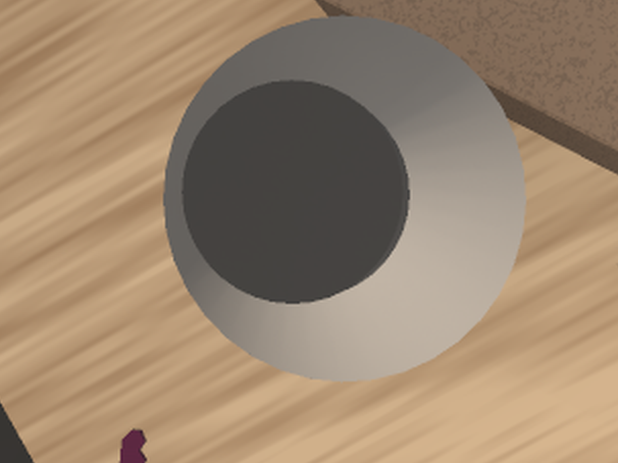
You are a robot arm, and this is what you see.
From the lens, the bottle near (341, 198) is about 16 centimetres away.
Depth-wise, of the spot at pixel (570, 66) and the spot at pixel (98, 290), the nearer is the spot at pixel (570, 66).
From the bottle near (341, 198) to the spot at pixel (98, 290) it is 20 centimetres.
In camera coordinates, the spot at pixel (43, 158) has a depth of 35 centimetres.
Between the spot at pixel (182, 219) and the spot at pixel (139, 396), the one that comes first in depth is the spot at pixel (182, 219).
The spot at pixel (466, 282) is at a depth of 20 centimetres.
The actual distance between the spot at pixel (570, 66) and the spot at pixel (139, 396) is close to 16 centimetres.
